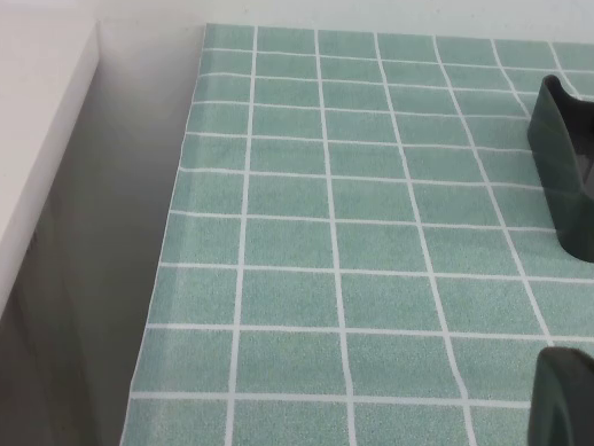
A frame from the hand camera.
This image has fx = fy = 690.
the spot at pixel (374, 270) depth from viewpoint (centimeters)	36.8
nearer the camera, the spot at pixel (581, 264) or the spot at pixel (225, 346)	spot at pixel (225, 346)
measured distance the spot at pixel (428, 398) to the spot at pixel (374, 270) (centimeters)	8.4
straight-line distance the spot at pixel (516, 368) to the spot at pixel (581, 264) (centimeters)	9.5
viewer distance to the spot at pixel (516, 368) (centimeters)	32.1
est. distance the spot at pixel (475, 429) to the spot at pixel (225, 346) (centimeters)	11.6
the spot at pixel (475, 429) z-depth (centimeters)	29.4
